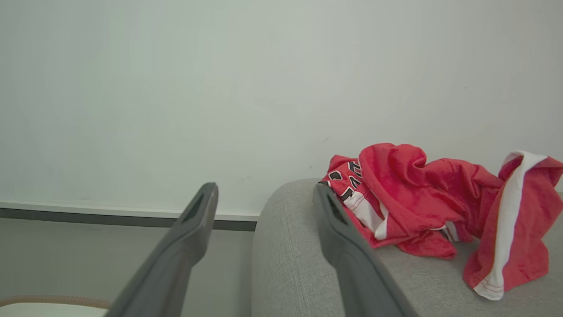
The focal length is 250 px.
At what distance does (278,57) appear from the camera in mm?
621

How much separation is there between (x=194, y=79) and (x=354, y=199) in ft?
1.660

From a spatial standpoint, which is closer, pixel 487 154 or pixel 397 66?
pixel 397 66

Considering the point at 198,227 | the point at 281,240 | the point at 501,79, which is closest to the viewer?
the point at 198,227

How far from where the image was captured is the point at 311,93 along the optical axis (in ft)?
2.186

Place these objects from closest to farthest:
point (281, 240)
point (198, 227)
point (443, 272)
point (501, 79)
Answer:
point (198, 227) < point (443, 272) < point (281, 240) < point (501, 79)

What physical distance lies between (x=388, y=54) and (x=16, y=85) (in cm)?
96.1

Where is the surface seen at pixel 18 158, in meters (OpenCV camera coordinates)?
(-0.771, -0.002, 0.635)

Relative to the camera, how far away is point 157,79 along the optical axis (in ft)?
1.987

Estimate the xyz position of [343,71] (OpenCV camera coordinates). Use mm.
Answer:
(159, -226, 652)

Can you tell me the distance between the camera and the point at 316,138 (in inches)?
28.26

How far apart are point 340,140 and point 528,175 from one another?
1.628ft

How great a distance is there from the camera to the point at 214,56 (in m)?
0.603

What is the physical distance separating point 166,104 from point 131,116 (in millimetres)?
102

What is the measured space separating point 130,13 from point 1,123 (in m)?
0.488

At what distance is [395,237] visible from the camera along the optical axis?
0.291 metres

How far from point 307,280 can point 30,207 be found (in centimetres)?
92.1

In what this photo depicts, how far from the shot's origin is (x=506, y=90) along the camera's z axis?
719 mm

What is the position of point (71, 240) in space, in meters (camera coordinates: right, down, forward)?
(-0.642, 0.248, 0.669)

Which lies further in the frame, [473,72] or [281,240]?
[473,72]

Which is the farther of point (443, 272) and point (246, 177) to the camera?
point (246, 177)

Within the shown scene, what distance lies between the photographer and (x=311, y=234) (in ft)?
1.135

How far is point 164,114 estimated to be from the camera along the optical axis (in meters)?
0.641
